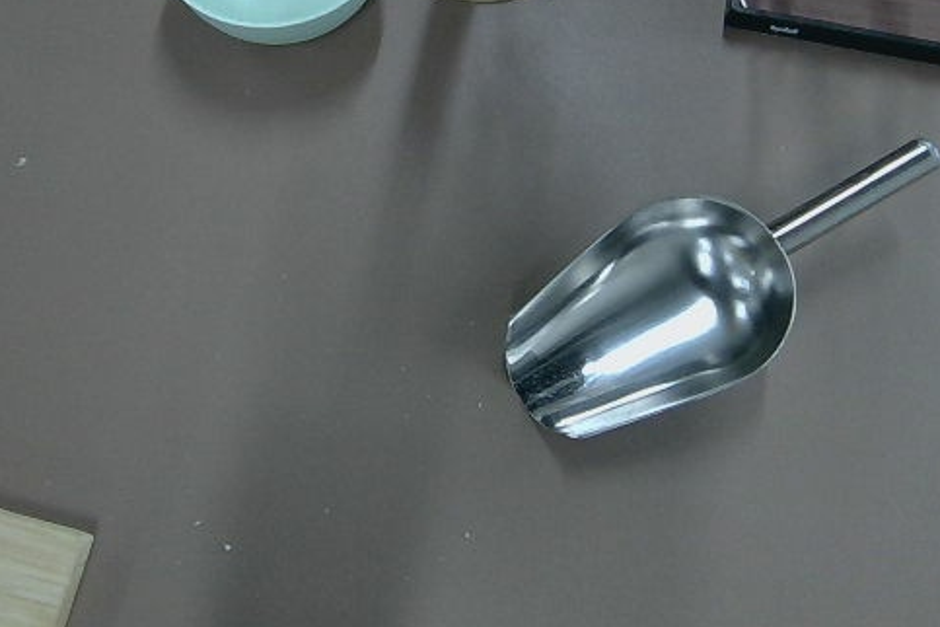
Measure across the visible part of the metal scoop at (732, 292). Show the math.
Actual size ≈ 8.8 cm
Endpoints: (699, 199), (760, 369)
Apparent size = √((760 - 699)² + (369 - 199)²) = 181 px
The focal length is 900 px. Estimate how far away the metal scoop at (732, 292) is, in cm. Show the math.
Distance from the camera = focal length · actual size / apparent size = 900 · 8.8 / 181 = 43.8 cm
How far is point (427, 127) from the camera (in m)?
0.519
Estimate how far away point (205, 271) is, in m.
0.492
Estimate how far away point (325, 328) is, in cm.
47.9
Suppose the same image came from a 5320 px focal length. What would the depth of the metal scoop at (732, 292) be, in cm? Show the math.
Distance from the camera = focal length · actual size / apparent size = 5320 · 8.8 / 181 = 258.7 cm
